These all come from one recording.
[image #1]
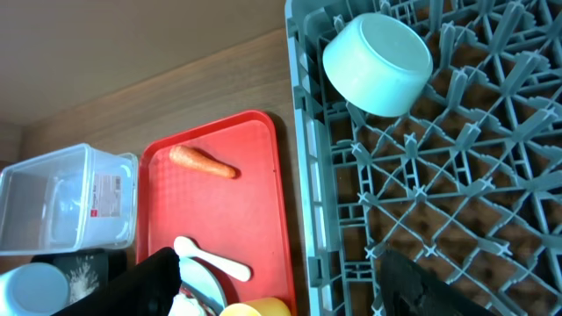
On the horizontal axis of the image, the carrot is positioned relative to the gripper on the left.
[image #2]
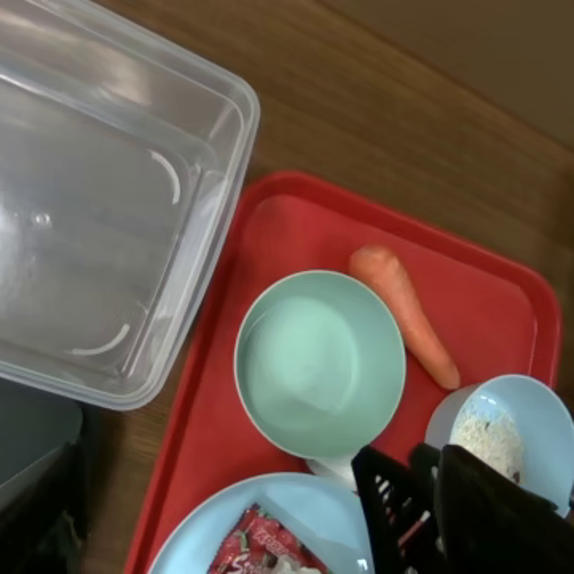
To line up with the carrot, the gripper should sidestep right.
